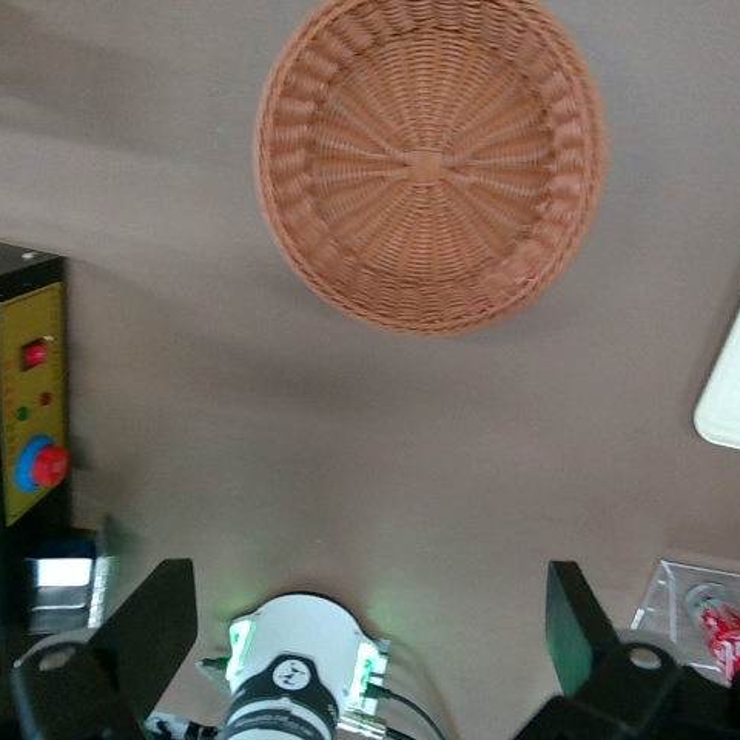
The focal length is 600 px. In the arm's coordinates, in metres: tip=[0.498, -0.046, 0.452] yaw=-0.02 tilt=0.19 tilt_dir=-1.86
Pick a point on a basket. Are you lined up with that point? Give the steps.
Basket: at (432, 154)
Spot straight below the gripper: (427, 277)
Gap right in the picture ≈ 0.007 m
Gap up in the picture ≈ 0.111 m
Picture right, in the arm's axes = (cos(yaw), sin(yaw)) = (cos(-0.02), sin(-0.02)) = (1.000, -0.020)
Picture up, in the arm's axes = (-sin(yaw), cos(yaw)) = (0.020, 1.000)
Move = gap right · picture right + gap up · picture up = 0.007 · (1.000, -0.020) + 0.111 · (0.020, 1.000) = (0.009, 0.111) m
New position = tip + move = (0.498, -0.046) + (0.009, 0.111) = (0.507, 0.065) m
Length of the move = √(0.009² + 0.111²) = 0.111 m
Lined up (within 0.02 m)? 0.111 ≥ 0.02, so no
